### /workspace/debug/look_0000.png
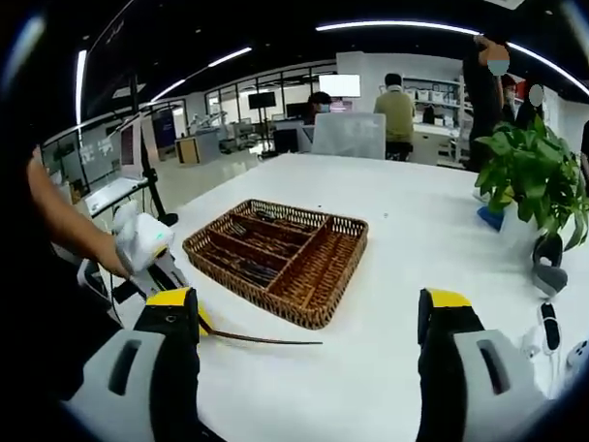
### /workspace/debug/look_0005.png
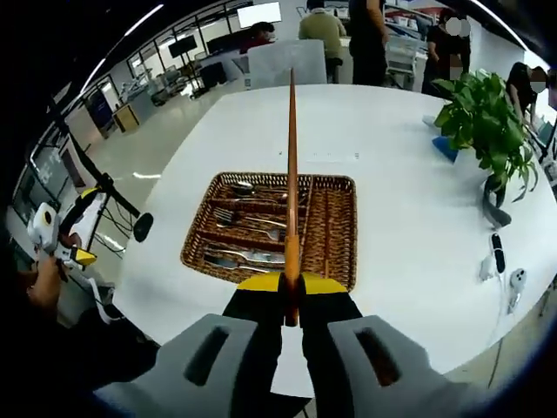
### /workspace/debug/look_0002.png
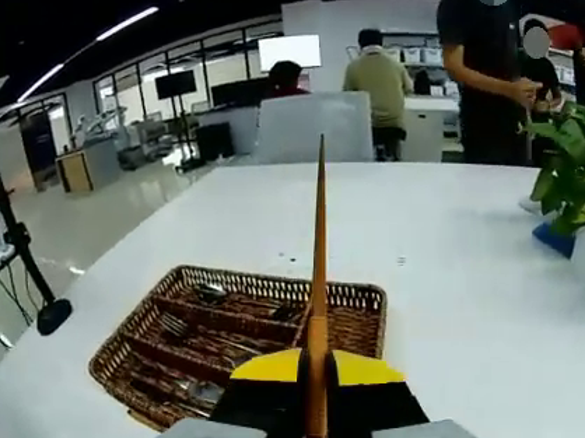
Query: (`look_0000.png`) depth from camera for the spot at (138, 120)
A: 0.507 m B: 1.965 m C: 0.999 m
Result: A
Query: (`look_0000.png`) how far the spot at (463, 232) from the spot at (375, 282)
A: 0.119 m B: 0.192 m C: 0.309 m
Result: C
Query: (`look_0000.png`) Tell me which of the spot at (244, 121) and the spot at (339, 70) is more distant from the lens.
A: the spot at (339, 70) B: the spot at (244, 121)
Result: B
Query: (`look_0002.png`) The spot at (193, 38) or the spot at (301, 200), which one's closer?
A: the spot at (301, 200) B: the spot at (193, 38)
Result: A
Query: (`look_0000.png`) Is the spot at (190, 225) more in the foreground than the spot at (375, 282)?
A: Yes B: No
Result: B
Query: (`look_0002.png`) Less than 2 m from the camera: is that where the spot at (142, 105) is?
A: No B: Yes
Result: A
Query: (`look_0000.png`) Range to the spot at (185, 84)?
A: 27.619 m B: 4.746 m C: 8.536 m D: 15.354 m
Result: B
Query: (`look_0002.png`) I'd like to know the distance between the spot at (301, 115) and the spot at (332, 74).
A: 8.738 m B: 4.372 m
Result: B
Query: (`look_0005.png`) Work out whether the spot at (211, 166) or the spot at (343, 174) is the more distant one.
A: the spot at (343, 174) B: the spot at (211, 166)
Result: B
